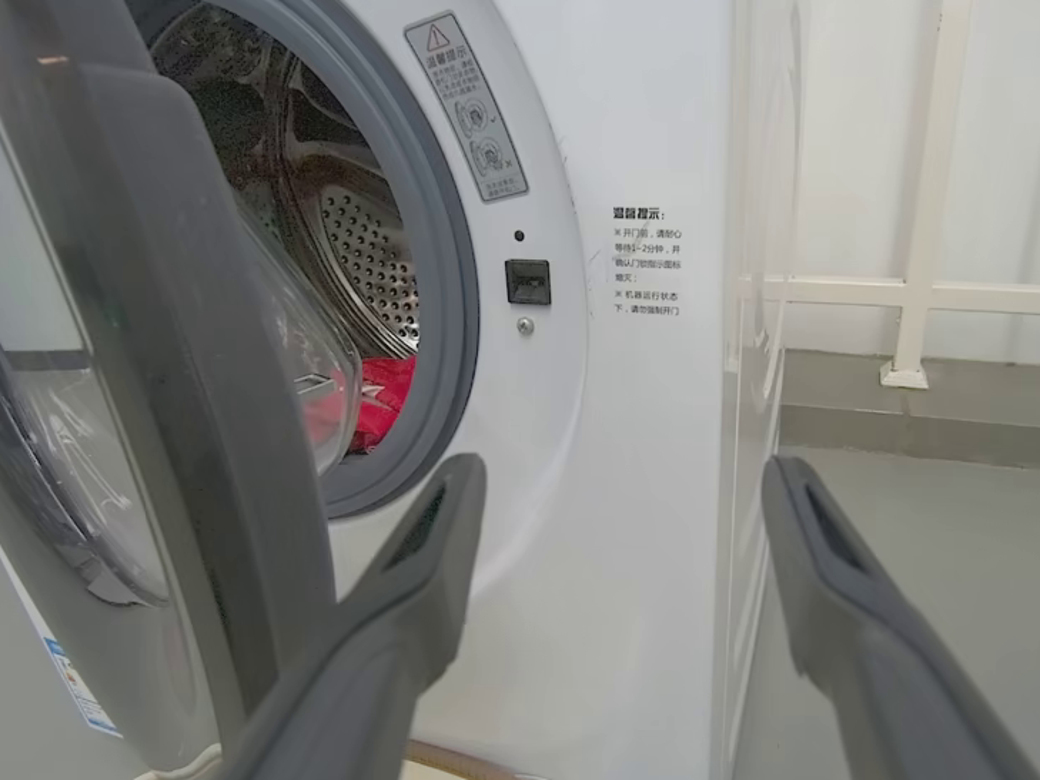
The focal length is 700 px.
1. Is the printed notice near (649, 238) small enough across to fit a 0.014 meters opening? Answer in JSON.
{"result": false}
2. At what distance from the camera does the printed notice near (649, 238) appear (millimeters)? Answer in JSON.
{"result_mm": 292}
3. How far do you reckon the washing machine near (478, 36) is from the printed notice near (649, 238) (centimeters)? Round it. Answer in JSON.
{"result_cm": 11}
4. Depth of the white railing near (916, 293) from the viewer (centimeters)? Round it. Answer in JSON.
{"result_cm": 113}
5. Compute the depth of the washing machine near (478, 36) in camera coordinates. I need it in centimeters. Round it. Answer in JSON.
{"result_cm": 30}
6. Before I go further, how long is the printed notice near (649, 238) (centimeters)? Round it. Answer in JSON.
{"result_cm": 5}
